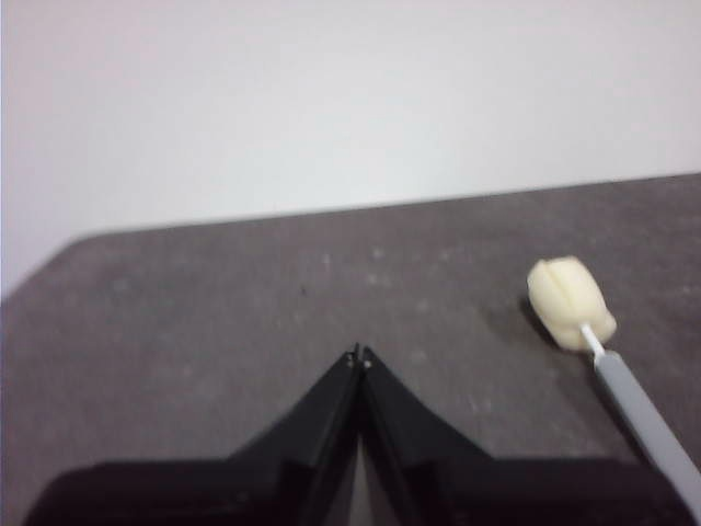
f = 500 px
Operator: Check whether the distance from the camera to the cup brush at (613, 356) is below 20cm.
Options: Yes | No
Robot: No
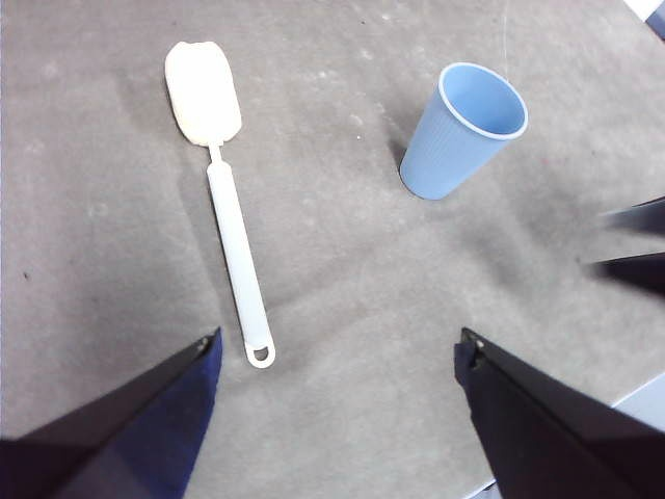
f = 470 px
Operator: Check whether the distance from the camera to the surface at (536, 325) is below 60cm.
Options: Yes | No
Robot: Yes
